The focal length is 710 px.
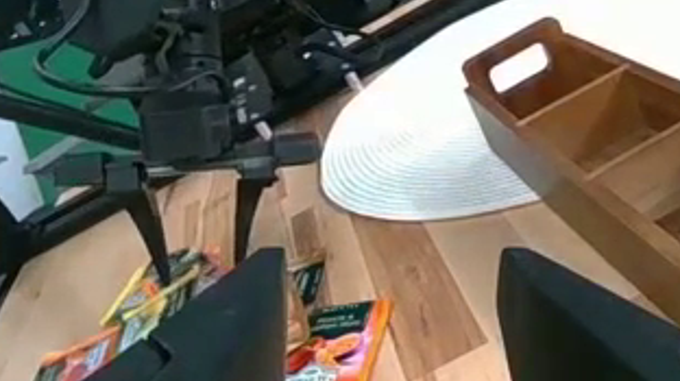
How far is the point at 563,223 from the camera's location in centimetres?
38.6

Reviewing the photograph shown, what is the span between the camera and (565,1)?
2.102 feet

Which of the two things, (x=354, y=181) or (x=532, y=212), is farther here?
(x=354, y=181)

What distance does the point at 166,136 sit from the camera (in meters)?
0.450

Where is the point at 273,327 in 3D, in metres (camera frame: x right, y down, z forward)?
(-0.008, 0.017, 0.091)

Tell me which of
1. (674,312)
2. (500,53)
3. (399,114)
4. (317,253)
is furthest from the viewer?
(399,114)

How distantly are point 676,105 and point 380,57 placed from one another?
1.438 feet

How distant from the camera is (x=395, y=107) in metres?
0.631

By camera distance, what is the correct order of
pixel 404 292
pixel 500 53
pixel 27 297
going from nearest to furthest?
pixel 404 292 → pixel 500 53 → pixel 27 297

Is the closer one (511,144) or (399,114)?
(511,144)

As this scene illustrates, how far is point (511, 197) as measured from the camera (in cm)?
42.8

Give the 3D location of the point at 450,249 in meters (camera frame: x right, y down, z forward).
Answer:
(0.064, 0.034, 0.417)

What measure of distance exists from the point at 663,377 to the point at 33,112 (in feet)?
2.499

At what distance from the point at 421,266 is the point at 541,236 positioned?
71mm

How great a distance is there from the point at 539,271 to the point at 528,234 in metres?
0.309

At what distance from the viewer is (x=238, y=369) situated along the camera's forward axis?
0.074 meters

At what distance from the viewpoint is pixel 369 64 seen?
76.3 centimetres

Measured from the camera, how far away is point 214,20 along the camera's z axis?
0.505 meters

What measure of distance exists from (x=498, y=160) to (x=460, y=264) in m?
0.098

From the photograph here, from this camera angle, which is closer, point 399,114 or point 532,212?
point 532,212

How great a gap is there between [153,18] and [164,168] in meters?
0.118

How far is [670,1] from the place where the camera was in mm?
538

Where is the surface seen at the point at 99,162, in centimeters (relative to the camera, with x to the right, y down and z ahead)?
(-16.2, -1.9, 47.5)
